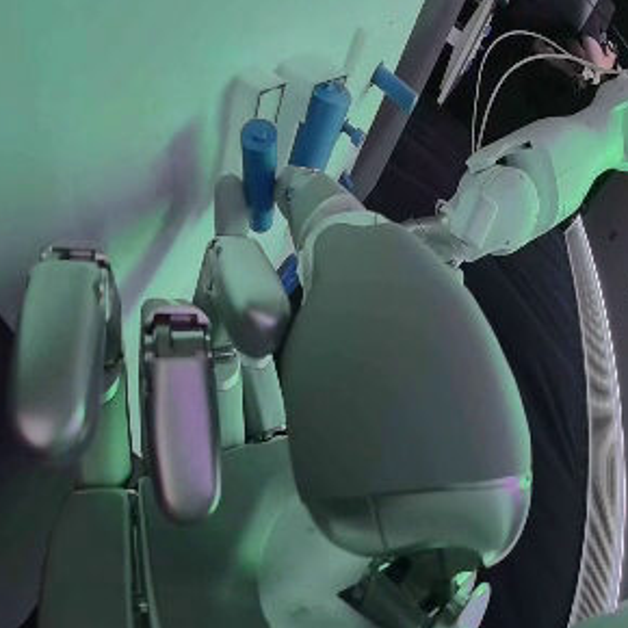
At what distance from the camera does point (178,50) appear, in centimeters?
7.2 cm

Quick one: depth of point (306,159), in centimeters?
15.4 cm

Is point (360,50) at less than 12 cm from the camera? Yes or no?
no

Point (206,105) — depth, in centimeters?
9.8 cm

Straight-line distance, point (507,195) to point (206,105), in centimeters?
31.6 cm

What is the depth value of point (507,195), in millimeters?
274 mm

